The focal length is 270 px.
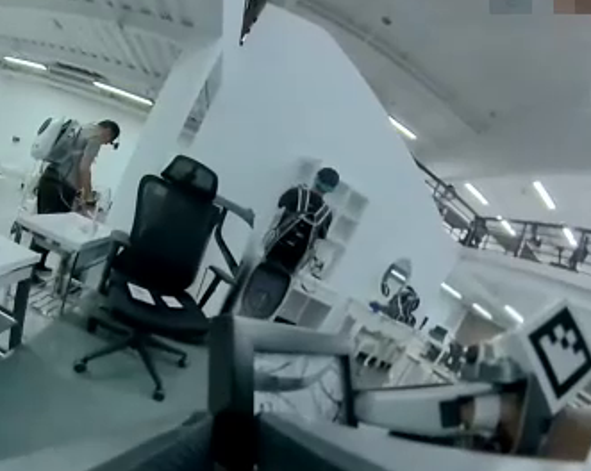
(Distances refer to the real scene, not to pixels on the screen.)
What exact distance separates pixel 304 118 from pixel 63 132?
98.40 inches

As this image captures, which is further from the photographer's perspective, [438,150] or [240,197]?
[438,150]

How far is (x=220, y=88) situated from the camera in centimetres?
287.3

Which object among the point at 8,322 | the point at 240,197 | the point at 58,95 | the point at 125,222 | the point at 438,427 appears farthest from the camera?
the point at 58,95

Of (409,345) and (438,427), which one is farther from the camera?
(409,345)

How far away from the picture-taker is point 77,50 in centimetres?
320.5

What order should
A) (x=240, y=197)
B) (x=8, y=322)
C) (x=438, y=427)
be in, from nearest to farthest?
1. (x=438, y=427)
2. (x=8, y=322)
3. (x=240, y=197)

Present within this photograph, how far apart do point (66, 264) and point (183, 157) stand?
982mm

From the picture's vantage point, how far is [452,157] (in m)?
8.217

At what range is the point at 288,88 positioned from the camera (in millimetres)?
3089

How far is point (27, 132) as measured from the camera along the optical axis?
395.1 centimetres

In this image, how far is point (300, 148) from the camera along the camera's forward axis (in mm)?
3137

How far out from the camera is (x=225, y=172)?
289.7 cm

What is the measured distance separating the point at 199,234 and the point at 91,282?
124.8cm

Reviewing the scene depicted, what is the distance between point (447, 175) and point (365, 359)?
26.074 ft

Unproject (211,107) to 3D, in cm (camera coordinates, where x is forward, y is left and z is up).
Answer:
(285.5, 88.2, 146.8)

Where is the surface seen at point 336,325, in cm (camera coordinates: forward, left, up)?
(342.3, -56.2, -115.5)

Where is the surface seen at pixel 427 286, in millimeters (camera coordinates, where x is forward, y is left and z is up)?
(4010, -2024, -716)

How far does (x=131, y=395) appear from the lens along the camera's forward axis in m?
0.978

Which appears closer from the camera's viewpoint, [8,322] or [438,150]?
[8,322]

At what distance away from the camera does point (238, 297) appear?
2058mm

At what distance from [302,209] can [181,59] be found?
1636mm

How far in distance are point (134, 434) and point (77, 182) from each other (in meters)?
2.139
